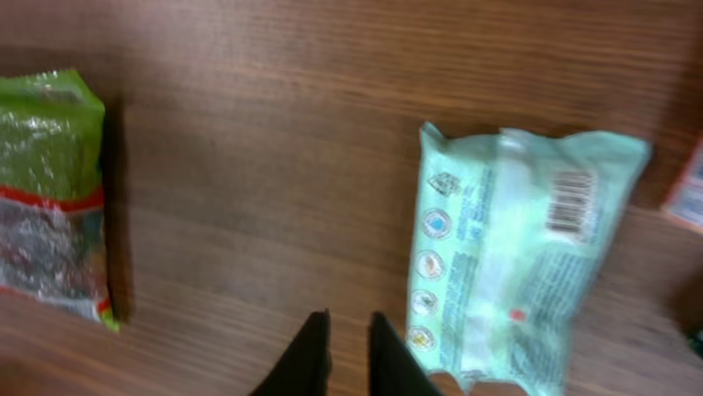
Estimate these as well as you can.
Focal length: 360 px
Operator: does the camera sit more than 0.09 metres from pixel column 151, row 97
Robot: yep
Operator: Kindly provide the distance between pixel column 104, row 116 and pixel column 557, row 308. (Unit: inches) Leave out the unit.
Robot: 10.5
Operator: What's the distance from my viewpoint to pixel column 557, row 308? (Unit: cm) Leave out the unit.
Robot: 15.8
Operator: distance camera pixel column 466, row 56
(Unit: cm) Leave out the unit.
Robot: 15.5
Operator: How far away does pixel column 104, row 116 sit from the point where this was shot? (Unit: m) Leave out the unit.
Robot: 0.214
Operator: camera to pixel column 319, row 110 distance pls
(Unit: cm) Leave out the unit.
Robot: 17.9
